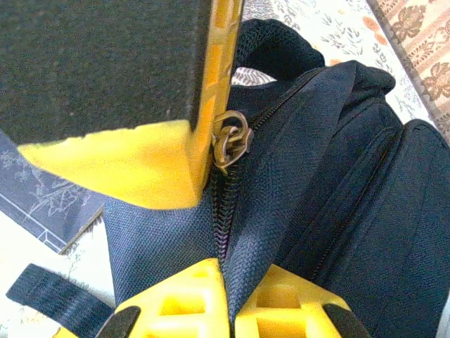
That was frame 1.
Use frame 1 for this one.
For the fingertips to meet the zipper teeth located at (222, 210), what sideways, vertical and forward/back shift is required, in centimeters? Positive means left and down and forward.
[+0.3, -2.5, +0.1]
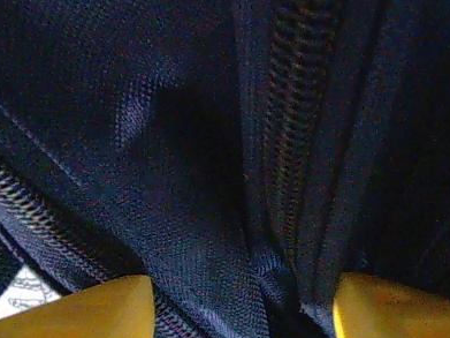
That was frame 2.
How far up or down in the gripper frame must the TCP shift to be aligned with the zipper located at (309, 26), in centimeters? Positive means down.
-5.8
